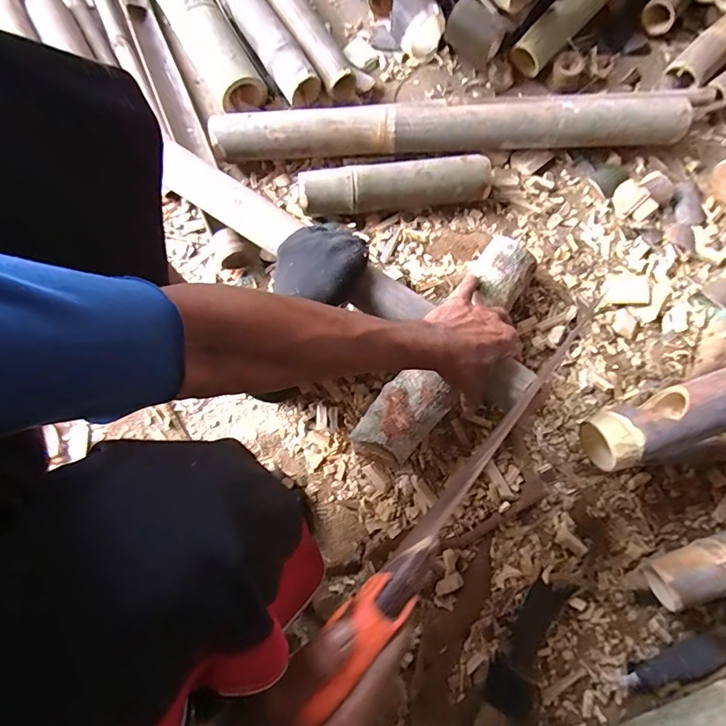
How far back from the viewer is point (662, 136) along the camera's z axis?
0.61m

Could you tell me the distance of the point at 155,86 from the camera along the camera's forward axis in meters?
0.66

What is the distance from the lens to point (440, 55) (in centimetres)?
68.0

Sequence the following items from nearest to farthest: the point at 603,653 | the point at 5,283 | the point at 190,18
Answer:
the point at 5,283, the point at 603,653, the point at 190,18

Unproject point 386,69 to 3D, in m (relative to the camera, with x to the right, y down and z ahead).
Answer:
(0.036, -0.455, 0.675)

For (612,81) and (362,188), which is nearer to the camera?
(362,188)

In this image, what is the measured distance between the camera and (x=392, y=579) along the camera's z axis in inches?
12.70

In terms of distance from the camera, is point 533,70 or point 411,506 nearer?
point 411,506

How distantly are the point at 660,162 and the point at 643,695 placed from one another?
70.9 centimetres

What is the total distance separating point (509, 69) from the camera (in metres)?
0.67

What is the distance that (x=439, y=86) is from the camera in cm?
67.2

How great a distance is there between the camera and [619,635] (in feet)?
1.76

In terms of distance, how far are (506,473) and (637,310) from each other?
0.29 m

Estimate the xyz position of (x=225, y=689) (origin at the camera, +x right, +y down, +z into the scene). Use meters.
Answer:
(-0.069, 0.163, 0.218)

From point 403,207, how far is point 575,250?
0.835 feet

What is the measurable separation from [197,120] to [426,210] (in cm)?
37.2

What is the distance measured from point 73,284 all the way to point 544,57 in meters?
0.73

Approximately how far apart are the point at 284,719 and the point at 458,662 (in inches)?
13.38

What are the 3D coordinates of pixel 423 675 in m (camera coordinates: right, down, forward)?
(0.072, 0.373, 0.521)

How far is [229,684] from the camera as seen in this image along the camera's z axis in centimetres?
21.5

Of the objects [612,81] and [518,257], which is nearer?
[518,257]

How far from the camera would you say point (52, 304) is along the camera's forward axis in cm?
20.0

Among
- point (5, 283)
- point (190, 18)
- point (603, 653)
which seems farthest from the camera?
point (190, 18)
